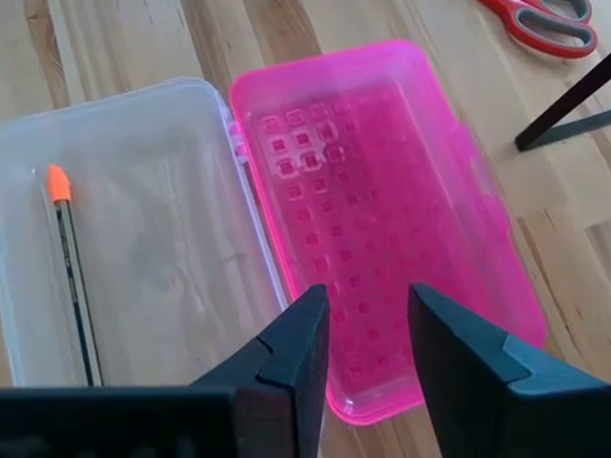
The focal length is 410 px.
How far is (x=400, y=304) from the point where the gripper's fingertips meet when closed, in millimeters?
157

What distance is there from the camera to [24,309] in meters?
0.247

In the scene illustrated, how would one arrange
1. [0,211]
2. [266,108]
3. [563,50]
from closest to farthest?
[0,211] < [266,108] < [563,50]

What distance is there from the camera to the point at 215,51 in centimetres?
30.1

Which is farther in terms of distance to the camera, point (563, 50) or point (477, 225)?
point (563, 50)

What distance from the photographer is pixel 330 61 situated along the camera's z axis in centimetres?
27.7

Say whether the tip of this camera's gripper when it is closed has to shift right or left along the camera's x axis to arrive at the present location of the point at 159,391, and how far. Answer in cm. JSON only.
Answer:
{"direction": "left", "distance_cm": 3.1}

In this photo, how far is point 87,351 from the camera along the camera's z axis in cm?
24.2

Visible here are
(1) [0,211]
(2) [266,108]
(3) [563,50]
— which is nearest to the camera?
(1) [0,211]

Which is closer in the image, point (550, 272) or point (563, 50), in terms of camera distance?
point (550, 272)

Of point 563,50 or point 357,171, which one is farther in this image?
point 563,50

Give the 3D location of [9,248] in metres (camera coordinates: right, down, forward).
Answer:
(-0.176, 0.012, 0.257)

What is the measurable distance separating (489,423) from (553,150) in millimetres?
296

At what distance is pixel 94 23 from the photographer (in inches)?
11.83

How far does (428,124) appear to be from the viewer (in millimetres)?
284

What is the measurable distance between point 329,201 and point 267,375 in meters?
0.215

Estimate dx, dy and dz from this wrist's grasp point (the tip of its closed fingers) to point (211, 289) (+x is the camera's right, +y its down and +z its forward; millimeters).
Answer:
(-74, 18, 146)

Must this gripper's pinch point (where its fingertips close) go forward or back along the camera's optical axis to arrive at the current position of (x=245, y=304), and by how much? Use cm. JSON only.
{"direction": "forward", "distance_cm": 14.5}

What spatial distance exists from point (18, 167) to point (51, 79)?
7.2 centimetres

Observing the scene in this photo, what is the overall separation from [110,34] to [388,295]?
10.37 inches

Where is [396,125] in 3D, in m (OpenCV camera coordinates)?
(0.065, -0.073, 0.290)

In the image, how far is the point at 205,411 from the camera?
0.118ft

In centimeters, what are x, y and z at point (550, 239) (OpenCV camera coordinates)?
(17.1, 0.8, 27.7)

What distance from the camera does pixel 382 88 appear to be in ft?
0.966

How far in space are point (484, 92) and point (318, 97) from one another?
128 millimetres

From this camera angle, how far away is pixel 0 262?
215 millimetres

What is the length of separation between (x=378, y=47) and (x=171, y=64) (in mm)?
145
